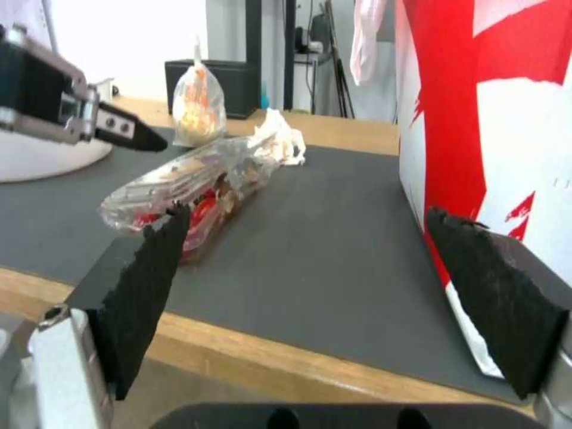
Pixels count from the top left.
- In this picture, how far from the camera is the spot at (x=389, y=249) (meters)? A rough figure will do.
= 0.30
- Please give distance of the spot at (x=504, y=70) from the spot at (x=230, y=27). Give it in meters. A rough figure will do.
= 0.98
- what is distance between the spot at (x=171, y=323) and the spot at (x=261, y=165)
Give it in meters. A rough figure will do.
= 0.23
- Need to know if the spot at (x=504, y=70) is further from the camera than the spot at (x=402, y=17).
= no
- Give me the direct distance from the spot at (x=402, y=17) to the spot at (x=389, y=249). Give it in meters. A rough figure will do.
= 0.16
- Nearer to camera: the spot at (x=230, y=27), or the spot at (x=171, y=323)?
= spot at (x=171, y=323)
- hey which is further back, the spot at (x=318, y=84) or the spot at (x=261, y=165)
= spot at (x=318, y=84)
